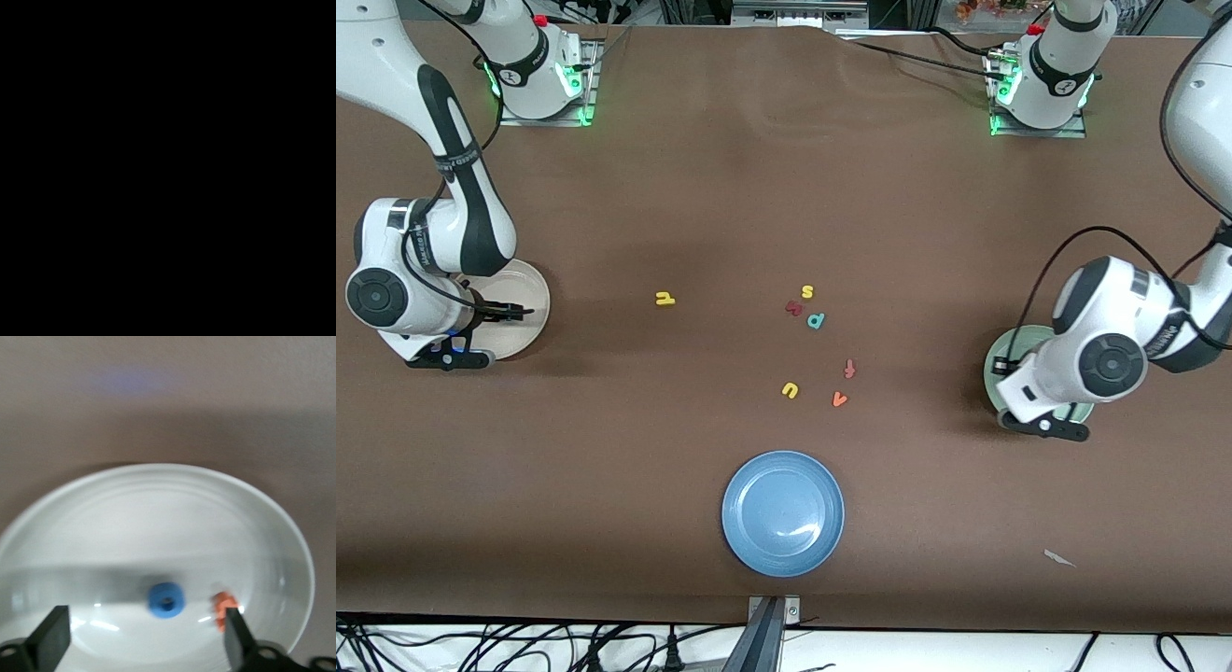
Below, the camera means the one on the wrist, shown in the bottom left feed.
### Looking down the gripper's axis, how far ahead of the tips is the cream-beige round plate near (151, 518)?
1.3 centimeters.

